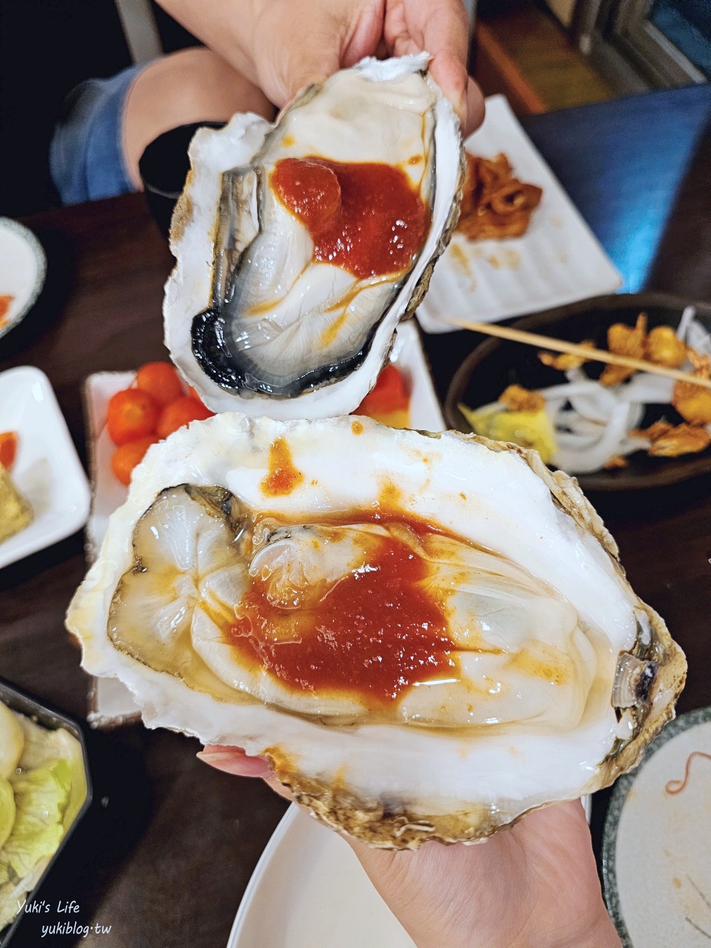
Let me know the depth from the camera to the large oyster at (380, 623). 25.9cm.
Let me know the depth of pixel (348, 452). 27.5cm.
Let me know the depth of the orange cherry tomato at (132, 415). 39.1cm.
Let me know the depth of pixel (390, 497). 27.8cm.
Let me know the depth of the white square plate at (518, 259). 46.7cm.
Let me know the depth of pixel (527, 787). 23.7cm.
